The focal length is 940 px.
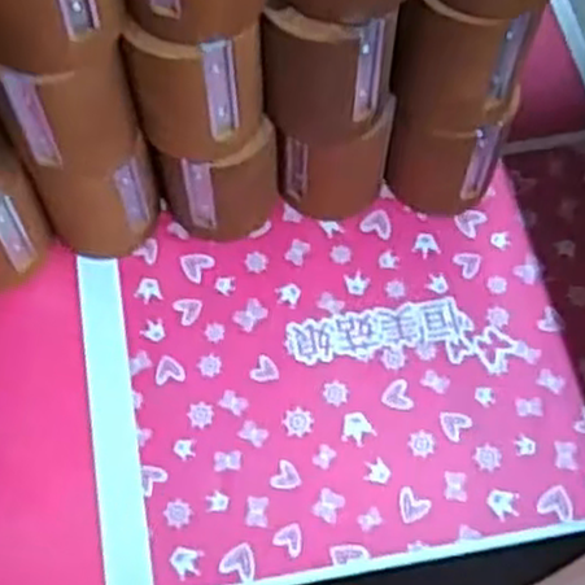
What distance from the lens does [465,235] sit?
66.9 centimetres

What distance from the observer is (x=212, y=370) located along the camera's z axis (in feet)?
2.049

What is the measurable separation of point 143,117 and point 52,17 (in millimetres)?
123

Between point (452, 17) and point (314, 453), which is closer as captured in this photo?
point (452, 17)

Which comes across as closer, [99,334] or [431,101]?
[431,101]

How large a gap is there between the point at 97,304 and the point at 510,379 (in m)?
0.283

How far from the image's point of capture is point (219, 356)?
62.9cm

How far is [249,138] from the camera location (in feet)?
1.914

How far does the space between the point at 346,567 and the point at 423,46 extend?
0.311 meters

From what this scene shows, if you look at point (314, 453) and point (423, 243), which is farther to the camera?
point (423, 243)

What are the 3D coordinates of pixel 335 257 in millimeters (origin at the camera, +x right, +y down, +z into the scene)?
(30, -25, 664)

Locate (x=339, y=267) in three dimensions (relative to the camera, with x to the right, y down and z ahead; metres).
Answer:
(0.033, -0.017, 0.661)

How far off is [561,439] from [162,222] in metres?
0.311

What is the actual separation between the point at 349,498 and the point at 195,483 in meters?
0.097

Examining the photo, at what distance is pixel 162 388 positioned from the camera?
0.619 m

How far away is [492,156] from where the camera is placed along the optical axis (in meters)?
0.632

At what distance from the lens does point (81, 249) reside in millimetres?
657

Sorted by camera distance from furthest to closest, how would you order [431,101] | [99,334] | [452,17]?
[99,334] > [431,101] > [452,17]

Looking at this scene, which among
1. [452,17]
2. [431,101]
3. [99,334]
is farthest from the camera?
[99,334]

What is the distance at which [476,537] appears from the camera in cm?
57.1

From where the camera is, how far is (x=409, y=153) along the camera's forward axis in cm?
63.5

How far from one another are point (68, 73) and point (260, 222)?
0.715ft

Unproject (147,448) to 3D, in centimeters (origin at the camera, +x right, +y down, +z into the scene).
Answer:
(-9.3, 10.0, 60.3)
